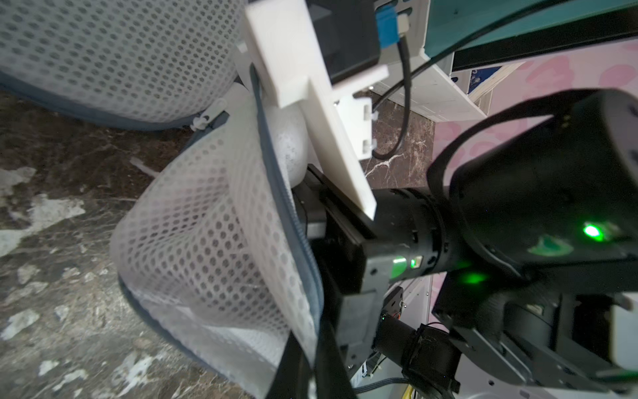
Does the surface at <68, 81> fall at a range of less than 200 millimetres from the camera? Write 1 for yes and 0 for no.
1
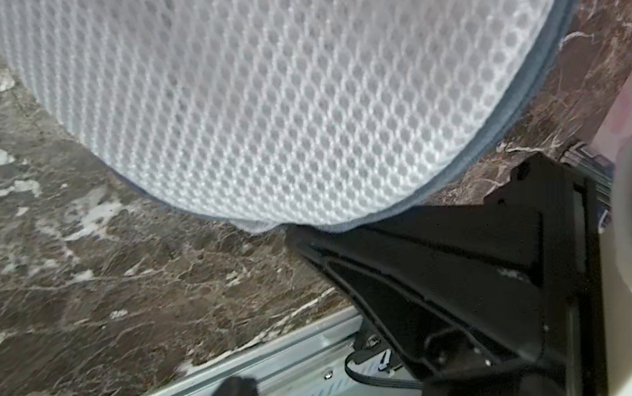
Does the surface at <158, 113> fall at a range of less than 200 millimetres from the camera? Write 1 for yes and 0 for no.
1
